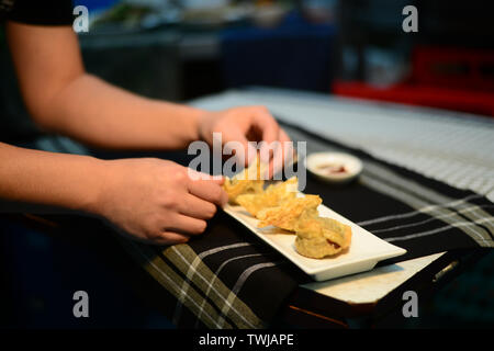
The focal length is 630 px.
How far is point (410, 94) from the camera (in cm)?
112.5
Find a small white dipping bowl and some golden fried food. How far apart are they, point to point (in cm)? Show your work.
Small white dipping bowl: at (334, 167), depth ≈ 75.0 cm
Golden fried food: at (288, 212), depth ≈ 60.6 cm
Difference in the image plane ≈ 7.8 cm
Depth difference = 75.0 - 60.6 = 14.4 cm
Total distance = √(difference in the image plane² + depth difference²) = √(7.8² + 14.4²) = 16.4 cm
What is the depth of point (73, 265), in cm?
99.7
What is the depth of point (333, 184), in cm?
72.7
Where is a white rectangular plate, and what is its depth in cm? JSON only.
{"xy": [328, 265], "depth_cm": 54.5}
